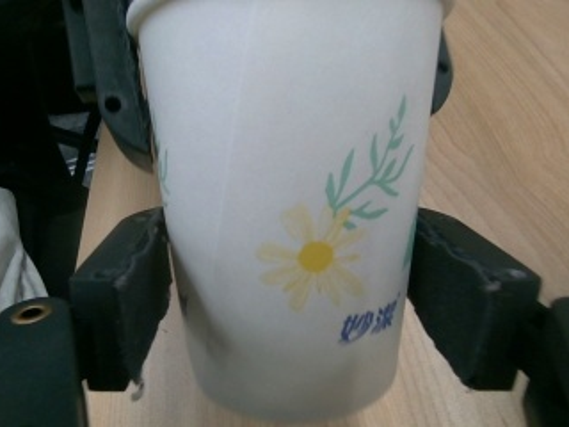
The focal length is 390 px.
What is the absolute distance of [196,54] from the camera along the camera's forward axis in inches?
2.68

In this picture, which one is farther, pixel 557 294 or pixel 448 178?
pixel 448 178

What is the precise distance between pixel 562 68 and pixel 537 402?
277 millimetres

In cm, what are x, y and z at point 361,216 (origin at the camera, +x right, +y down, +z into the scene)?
(1.5, 0.1, 7.6)

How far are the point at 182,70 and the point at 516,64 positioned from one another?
0.933 ft

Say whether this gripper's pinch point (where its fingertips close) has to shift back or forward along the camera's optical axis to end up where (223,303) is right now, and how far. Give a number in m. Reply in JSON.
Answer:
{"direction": "back", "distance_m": 0.032}

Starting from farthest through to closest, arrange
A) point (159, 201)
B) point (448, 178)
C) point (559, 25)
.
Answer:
point (559, 25)
point (159, 201)
point (448, 178)

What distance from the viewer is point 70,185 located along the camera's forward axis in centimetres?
34.3

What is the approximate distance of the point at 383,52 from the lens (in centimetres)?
6.9

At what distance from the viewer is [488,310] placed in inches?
2.79

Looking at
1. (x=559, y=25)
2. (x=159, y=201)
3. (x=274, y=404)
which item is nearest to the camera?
(x=274, y=404)

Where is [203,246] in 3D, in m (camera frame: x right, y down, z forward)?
(-0.017, 0.007, 0.079)

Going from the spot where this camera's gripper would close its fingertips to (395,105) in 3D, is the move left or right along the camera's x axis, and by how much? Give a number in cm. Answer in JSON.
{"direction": "right", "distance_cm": 2.1}

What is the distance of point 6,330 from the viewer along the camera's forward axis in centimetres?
5.9

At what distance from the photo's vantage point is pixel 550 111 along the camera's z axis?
249mm

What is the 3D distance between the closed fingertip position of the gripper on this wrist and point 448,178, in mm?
155

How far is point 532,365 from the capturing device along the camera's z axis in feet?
0.227

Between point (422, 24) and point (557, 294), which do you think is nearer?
point (422, 24)

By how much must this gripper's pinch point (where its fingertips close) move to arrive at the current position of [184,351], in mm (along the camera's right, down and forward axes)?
(-52, 65, 83)

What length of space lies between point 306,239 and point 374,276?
1.8 cm

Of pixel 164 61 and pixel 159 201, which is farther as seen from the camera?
pixel 159 201

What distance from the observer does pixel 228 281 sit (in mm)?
79

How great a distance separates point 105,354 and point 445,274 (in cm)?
6.8

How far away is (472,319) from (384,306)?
1.8 cm

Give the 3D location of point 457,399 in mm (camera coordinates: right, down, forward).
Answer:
(72, 77, 166)

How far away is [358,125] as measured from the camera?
0.071 m

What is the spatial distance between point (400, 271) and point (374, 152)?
30 millimetres
